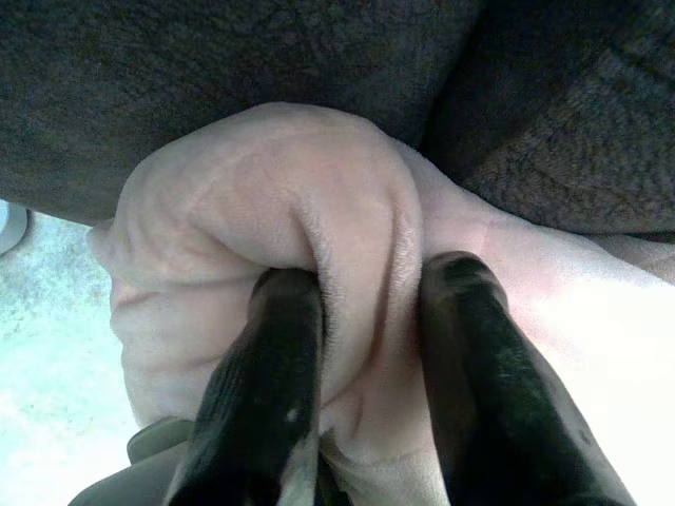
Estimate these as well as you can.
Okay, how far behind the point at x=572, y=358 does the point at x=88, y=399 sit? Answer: 26.5cm.
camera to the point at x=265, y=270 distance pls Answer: 8.9cm.
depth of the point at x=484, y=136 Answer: 9.2cm.
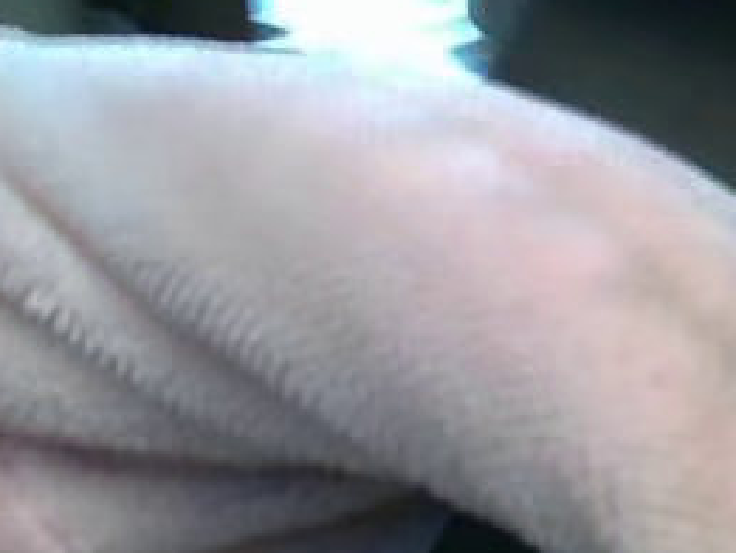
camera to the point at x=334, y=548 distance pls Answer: 8.0cm.
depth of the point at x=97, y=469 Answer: 8.1cm.
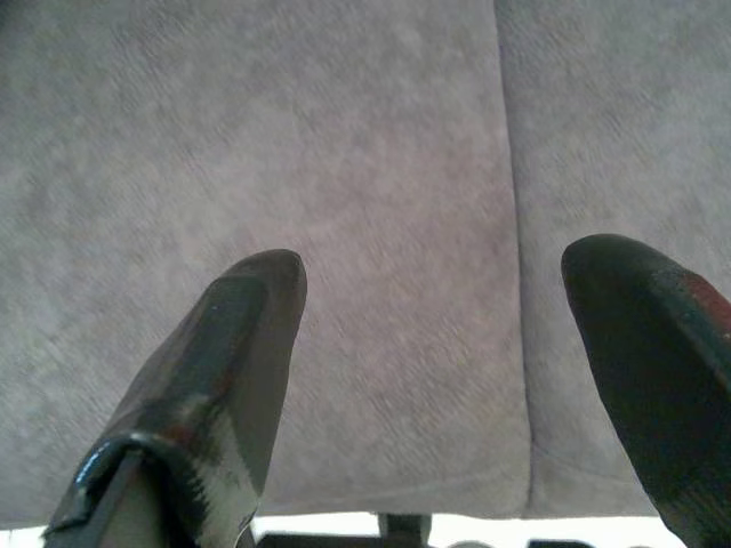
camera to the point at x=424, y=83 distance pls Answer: 26.5cm.
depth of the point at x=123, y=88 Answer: 26.6cm.
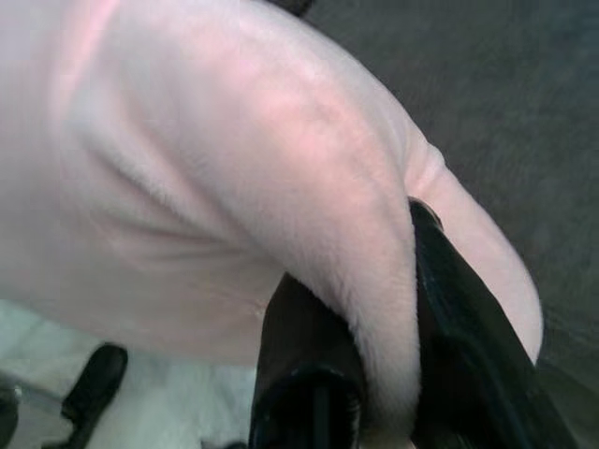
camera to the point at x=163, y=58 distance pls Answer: 7.1cm.
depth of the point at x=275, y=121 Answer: 5.8cm.
